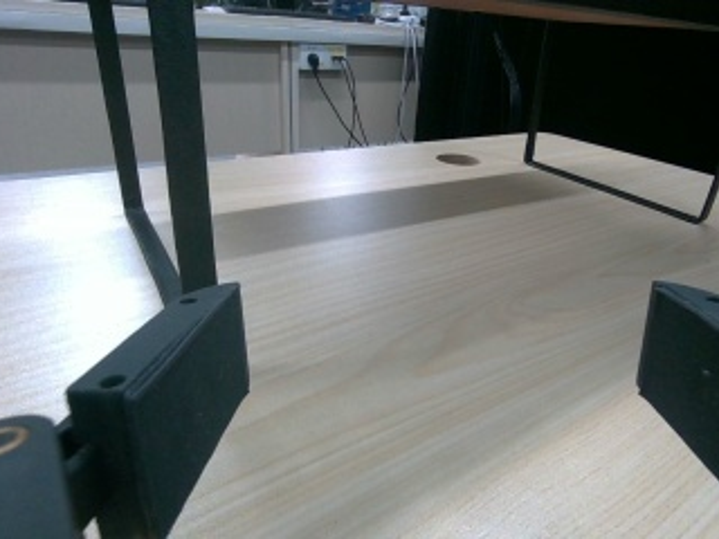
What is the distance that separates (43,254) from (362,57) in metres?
1.46

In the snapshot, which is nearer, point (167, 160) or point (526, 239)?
point (167, 160)

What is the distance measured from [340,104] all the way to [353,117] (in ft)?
0.22

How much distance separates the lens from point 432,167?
0.46 m

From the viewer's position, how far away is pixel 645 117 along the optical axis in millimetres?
1004

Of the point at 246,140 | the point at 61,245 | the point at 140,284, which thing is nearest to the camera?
the point at 140,284

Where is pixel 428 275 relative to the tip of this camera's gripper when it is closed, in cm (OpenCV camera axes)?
(1.7, -0.5, 15.0)

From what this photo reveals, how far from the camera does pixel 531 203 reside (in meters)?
0.38

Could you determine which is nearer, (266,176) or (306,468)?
(306,468)

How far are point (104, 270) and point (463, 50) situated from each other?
1556 mm

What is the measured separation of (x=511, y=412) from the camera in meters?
0.17

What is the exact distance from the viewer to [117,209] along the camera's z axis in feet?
1.08

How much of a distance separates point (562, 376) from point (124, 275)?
211 millimetres

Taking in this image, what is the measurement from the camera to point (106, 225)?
1.004ft

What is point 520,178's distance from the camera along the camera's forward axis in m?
0.44

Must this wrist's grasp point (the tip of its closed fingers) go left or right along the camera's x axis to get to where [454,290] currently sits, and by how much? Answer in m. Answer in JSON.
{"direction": "right", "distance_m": 0.029}

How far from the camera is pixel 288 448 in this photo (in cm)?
15.5

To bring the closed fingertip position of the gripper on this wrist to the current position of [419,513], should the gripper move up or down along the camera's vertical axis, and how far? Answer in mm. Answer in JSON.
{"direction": "down", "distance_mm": 61}

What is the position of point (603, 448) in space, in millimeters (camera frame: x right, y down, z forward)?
(82, 60, 156)

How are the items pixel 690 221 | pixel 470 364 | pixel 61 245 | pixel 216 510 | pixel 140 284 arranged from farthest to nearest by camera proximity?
pixel 690 221, pixel 61 245, pixel 140 284, pixel 470 364, pixel 216 510

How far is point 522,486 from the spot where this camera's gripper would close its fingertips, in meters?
0.07

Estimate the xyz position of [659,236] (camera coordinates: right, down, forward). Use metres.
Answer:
(0.213, -0.023, 0.326)

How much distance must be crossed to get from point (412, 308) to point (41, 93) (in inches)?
50.67

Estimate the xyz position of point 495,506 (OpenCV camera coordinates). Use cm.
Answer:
(3.9, 6.8, 13.7)

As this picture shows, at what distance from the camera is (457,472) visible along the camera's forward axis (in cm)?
14.7

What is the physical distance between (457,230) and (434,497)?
0.681 ft

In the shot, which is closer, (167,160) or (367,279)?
(167,160)
